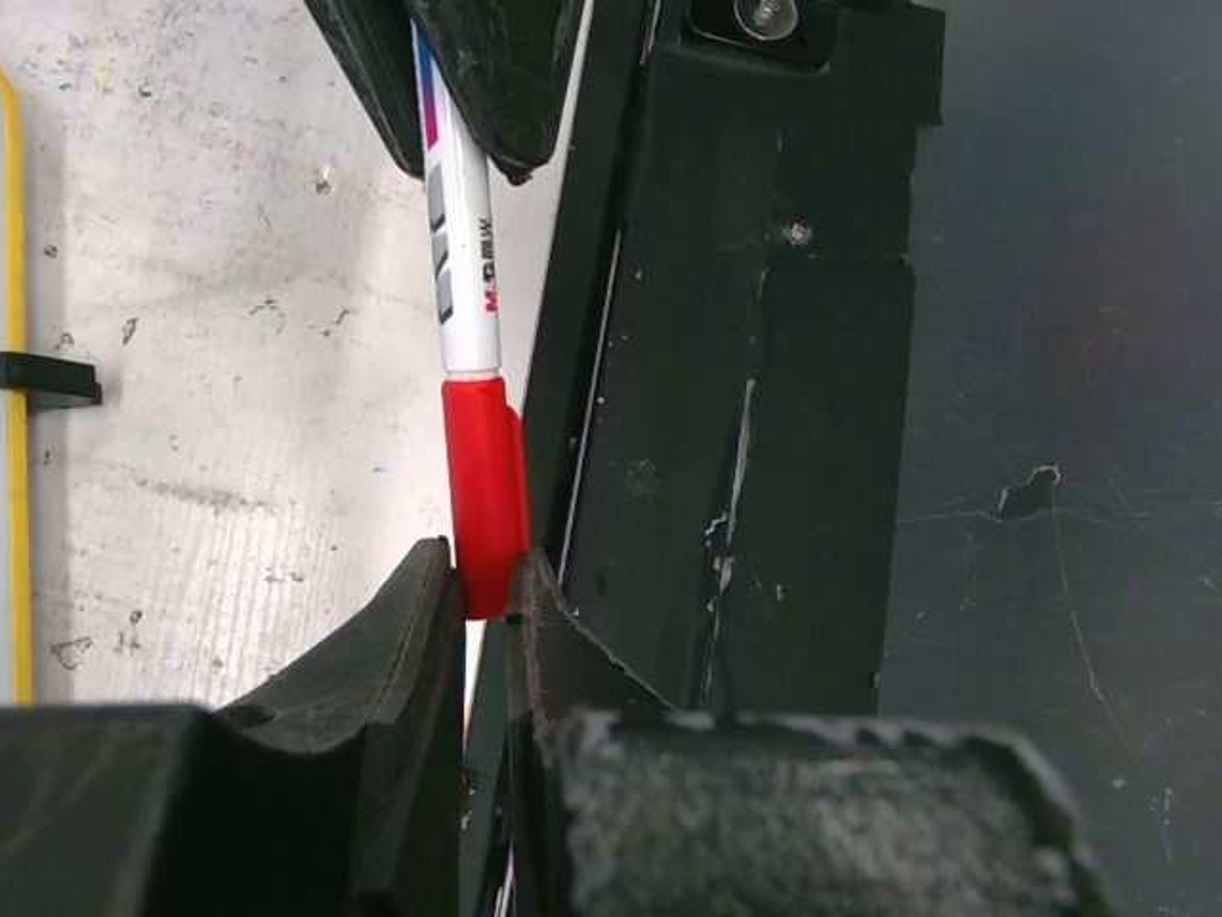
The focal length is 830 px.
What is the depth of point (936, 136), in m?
0.379
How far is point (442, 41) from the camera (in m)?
0.118
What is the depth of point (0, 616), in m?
0.268
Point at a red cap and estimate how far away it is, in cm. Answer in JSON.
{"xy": [480, 421], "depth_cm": 13.8}
